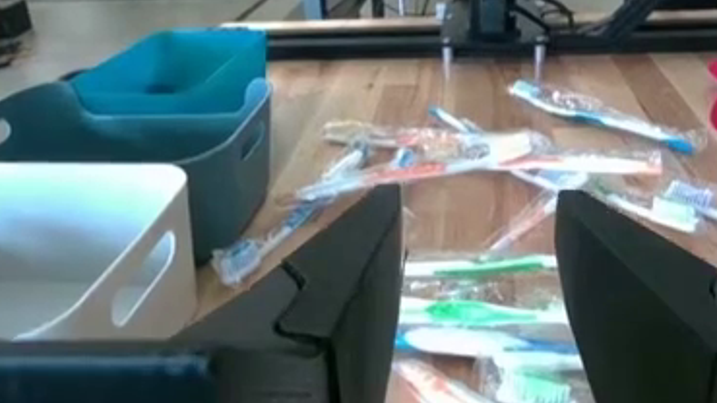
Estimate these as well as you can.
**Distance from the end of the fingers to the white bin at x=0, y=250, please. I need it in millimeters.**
387 mm.

